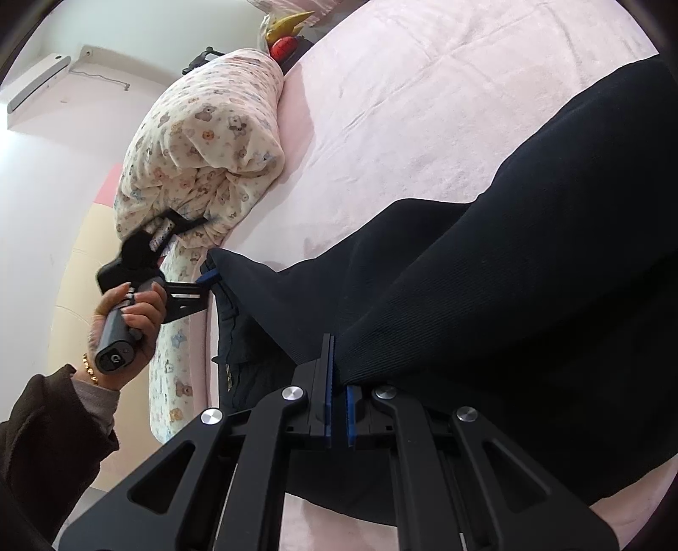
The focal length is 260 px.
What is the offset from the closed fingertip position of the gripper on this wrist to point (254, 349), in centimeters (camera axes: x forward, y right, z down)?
(21.9, -11.9, 6.8)

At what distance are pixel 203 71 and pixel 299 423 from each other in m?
0.819

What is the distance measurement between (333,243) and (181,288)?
0.206m

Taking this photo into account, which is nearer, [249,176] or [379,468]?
[379,468]

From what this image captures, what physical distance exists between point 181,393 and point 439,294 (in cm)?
59.7

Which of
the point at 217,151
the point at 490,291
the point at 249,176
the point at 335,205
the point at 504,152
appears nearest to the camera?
the point at 490,291

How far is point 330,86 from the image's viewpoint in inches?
18.27

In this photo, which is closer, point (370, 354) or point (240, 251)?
point (370, 354)

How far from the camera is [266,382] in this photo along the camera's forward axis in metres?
0.315

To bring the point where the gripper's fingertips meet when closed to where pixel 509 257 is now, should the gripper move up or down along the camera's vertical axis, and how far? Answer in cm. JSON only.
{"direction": "up", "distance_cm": 4.3}

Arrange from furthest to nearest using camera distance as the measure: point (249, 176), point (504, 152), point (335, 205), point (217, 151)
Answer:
point (249, 176), point (217, 151), point (335, 205), point (504, 152)

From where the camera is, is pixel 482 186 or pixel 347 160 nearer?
pixel 482 186

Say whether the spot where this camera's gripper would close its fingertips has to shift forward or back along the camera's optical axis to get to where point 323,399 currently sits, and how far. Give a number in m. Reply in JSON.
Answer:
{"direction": "back", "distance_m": 0.055}

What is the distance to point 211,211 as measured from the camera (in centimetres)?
58.8

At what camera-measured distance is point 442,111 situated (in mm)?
240

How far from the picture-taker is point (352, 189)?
321 millimetres

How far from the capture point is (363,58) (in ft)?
1.319

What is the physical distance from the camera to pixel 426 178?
239mm

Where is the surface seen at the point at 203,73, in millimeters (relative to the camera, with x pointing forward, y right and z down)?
(467, -355, -537)

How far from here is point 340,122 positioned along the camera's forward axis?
38.8 cm

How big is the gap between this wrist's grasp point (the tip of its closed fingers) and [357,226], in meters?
0.191

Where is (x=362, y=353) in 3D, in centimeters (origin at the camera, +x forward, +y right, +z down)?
(9.5, 0.9, 2.9)

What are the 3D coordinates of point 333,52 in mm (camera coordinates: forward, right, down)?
(528, -10, -622)

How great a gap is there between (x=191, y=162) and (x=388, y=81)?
0.393 meters

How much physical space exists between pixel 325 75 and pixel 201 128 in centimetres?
33.9

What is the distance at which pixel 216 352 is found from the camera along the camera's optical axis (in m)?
0.522

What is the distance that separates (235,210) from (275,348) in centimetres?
37.6
